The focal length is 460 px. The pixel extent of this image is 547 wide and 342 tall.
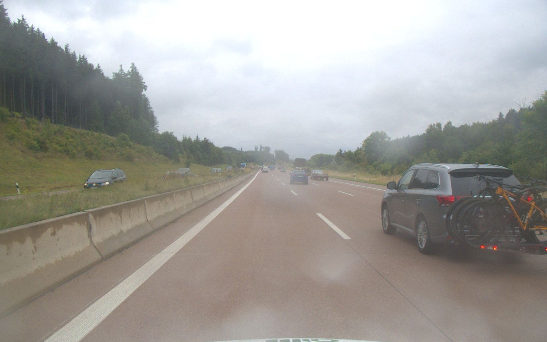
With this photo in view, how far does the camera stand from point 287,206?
752 inches

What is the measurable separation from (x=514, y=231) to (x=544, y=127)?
176ft

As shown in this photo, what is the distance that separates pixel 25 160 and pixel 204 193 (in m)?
49.6

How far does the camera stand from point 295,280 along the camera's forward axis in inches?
256

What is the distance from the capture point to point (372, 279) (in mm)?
6600

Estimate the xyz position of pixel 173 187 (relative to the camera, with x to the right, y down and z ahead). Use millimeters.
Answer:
(-3436, 610, 15184)

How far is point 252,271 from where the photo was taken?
7068 millimetres

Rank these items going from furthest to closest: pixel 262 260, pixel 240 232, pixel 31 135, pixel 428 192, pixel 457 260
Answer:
pixel 31 135, pixel 240 232, pixel 428 192, pixel 262 260, pixel 457 260

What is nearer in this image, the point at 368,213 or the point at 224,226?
the point at 224,226

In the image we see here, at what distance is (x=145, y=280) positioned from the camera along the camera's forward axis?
20.9 ft

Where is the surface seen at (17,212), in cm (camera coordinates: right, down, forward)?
(-372, 60, 656)

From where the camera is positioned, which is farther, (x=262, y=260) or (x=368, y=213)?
(x=368, y=213)

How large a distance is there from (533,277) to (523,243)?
174 cm

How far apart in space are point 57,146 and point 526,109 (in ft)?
216

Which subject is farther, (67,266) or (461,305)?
(67,266)

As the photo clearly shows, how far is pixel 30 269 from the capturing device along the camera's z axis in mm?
5582

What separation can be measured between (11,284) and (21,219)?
109cm

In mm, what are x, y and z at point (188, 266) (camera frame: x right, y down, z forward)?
(-1425, 1488, 7316)

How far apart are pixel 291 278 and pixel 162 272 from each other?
1984mm

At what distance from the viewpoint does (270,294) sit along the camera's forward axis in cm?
563

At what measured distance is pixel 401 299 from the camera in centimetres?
556

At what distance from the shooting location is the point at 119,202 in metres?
9.66

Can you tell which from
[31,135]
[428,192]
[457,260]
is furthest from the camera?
[31,135]
